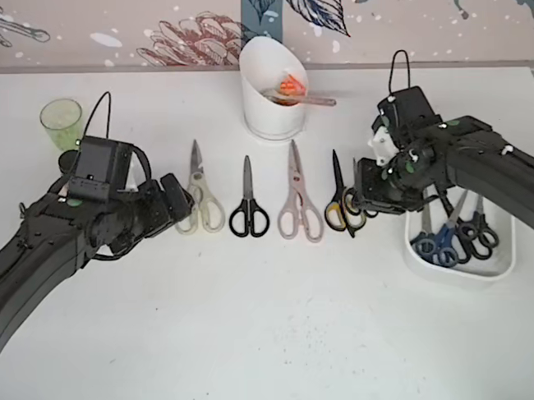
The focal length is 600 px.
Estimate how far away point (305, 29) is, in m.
1.227
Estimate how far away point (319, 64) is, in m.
1.267
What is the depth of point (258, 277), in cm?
94.5
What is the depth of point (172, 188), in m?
0.814
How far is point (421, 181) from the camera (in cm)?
78.5
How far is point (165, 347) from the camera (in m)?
0.873
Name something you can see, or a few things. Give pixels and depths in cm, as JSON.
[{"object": "small black scissors", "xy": [250, 219], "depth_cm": 100.2}, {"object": "pink kitchen scissors", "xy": [301, 219], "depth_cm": 100.3}, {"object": "orange utensil in cup", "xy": [291, 92], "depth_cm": 108.6}, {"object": "white utensil holder cup", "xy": [274, 85], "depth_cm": 111.1}, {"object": "blue handled scissors", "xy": [437, 247], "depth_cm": 94.8}]
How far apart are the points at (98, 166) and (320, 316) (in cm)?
43.1
